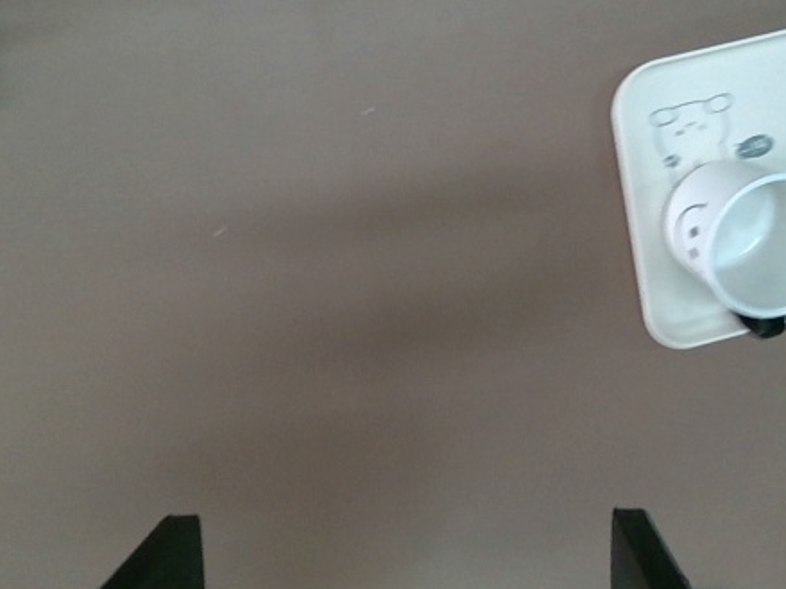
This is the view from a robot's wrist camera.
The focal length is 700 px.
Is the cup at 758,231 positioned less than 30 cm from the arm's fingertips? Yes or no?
no

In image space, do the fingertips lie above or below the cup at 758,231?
below

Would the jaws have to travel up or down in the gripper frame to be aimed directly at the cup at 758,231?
up

